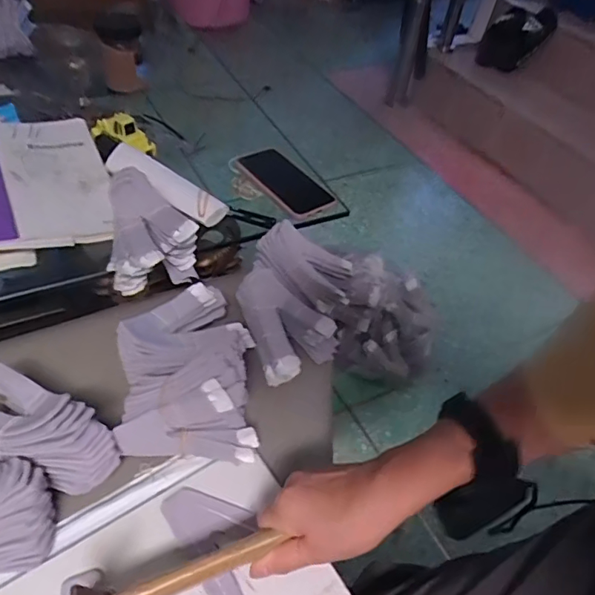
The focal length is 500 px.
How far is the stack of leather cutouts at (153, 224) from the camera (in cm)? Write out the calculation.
Opposite edges: (134, 167), (134, 295)
Actual size ≈ 14.9 cm
Apparent size = 295 - 167 = 128 px
Depth = focal length · actual size / apparent size = 500 · 14.9 / 128 = 58.2 cm
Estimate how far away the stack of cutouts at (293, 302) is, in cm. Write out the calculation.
Opposite edges: (284, 219), (284, 383)
Actual size ≈ 20.0 cm
Apparent size = 383 - 219 = 164 px
Depth = focal length · actual size / apparent size = 500 · 20.0 / 164 = 61.0 cm
